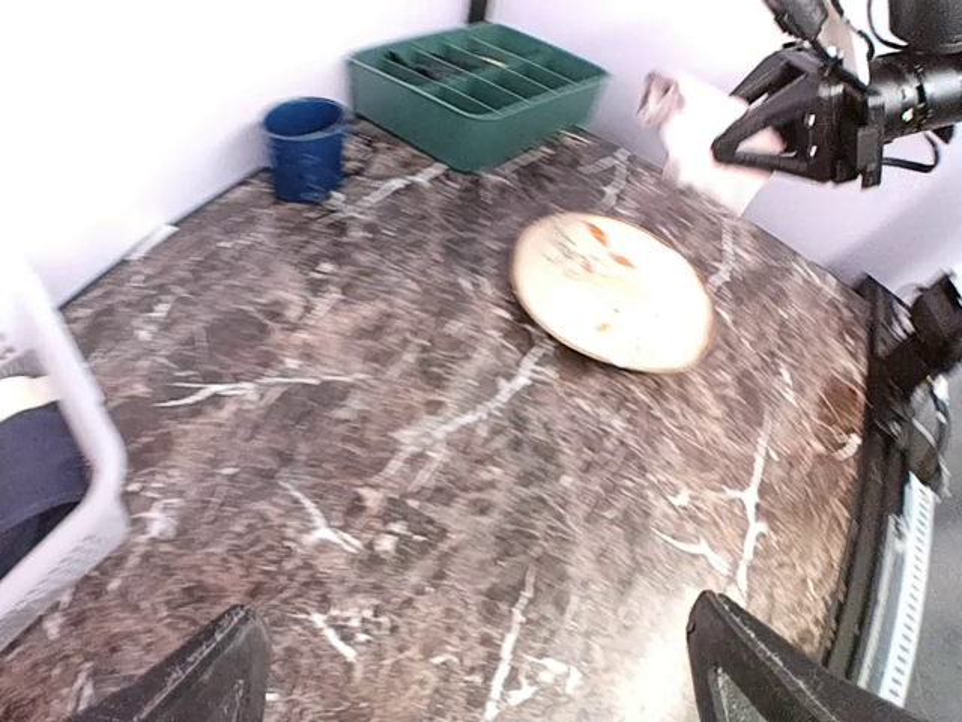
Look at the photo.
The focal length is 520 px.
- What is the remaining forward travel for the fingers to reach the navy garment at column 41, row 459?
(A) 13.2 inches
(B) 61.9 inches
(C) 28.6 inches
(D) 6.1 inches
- (D)
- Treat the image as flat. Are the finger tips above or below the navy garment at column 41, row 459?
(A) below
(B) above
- (A)
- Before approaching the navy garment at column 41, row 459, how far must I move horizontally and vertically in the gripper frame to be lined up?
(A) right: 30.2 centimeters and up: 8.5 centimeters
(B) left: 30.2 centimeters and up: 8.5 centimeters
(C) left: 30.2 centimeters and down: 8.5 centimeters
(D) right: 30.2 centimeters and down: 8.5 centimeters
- (C)
